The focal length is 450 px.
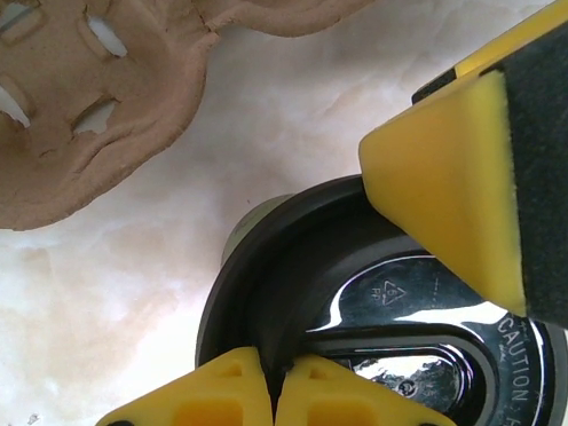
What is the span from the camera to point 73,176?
14.5 cm

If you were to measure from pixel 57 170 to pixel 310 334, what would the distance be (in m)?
0.12

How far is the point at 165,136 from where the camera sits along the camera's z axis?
146mm

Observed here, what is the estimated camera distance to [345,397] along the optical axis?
73 millimetres

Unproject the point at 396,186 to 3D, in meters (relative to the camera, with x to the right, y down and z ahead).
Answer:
(0.020, -0.005, 0.081)

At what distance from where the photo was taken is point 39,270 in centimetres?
18.6

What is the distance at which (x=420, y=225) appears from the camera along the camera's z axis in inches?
3.04

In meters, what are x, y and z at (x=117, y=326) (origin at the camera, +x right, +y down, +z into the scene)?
(-0.073, 0.050, 0.196)

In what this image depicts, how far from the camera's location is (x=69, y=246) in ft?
0.62

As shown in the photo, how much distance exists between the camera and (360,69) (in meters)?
0.20

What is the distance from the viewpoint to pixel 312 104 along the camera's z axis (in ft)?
0.66

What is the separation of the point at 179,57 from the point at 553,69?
0.12 m

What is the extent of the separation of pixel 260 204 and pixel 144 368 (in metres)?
0.09

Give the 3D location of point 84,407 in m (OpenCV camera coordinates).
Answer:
(-0.089, 0.087, 0.198)

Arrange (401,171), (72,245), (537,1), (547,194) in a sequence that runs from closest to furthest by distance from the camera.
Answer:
1. (547,194)
2. (401,171)
3. (72,245)
4. (537,1)

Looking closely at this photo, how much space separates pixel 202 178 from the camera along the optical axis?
0.643 feet

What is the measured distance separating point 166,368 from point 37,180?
100 millimetres

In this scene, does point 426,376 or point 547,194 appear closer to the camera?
point 547,194

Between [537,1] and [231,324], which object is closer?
[231,324]

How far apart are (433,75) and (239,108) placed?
0.09m

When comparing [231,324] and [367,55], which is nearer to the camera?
[231,324]

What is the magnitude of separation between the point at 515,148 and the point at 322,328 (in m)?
0.05

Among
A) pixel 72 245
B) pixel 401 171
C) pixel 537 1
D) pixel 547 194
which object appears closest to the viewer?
pixel 547 194
